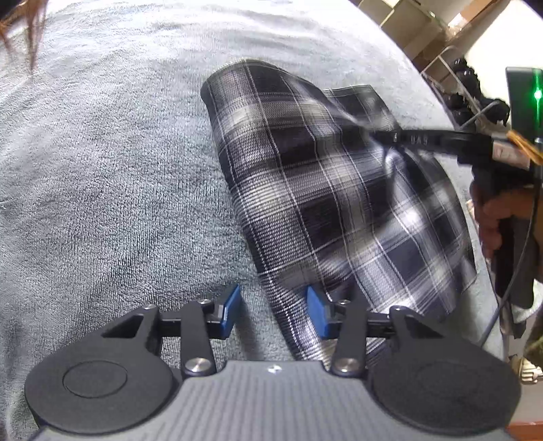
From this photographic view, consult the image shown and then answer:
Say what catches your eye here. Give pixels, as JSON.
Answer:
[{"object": "folded plaid garment", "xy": [333, 204]}, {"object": "grey fleece bed cover", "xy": [102, 170]}]

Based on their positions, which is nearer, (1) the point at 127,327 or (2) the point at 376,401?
(2) the point at 376,401

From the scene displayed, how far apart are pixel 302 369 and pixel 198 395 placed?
0.027m

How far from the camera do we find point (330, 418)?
0.135 ft

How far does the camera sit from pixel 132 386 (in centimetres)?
4.5

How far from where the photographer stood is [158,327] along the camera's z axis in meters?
0.085

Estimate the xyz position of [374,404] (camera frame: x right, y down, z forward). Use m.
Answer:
(0.023, 0.039, 0.043)

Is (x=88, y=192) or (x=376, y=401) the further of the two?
(x=88, y=192)

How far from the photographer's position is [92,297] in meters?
0.121

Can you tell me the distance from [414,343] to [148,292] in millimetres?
139

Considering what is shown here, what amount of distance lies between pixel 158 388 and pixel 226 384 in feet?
0.055

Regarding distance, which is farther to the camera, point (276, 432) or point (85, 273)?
point (85, 273)

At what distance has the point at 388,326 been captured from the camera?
0.083m

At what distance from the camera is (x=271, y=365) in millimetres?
61

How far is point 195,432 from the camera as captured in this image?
3.6 cm

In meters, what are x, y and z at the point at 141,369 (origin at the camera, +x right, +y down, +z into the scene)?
(-0.034, 0.037, 0.052)

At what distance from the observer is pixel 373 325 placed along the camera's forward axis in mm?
86

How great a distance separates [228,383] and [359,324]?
2.01 inches
